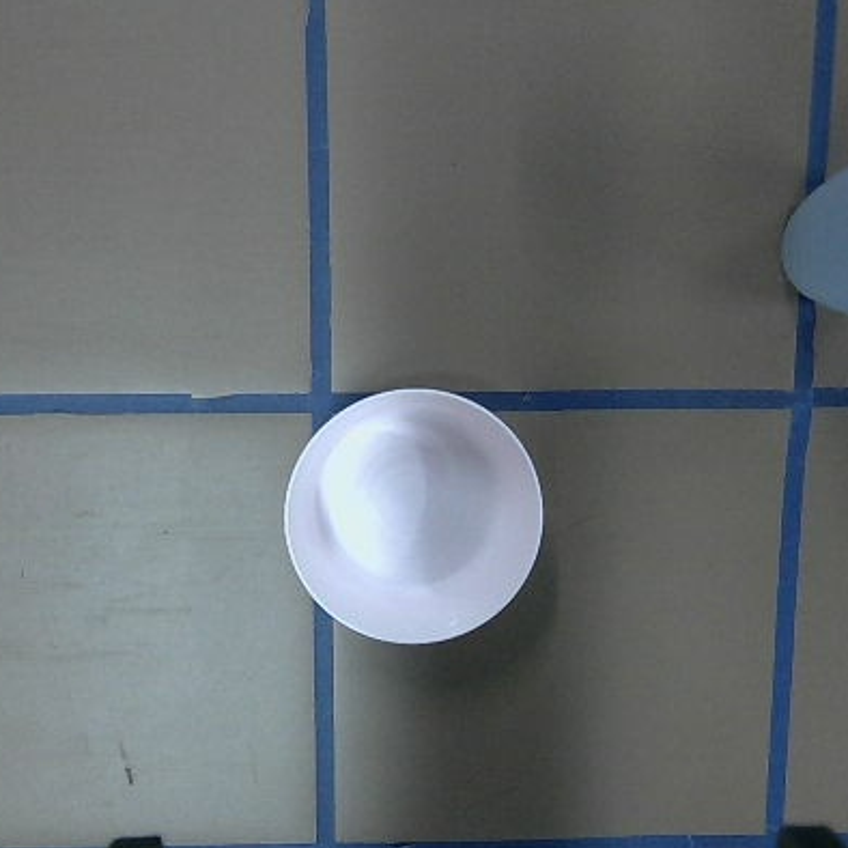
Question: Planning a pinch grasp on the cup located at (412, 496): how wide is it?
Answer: About 11.9 cm

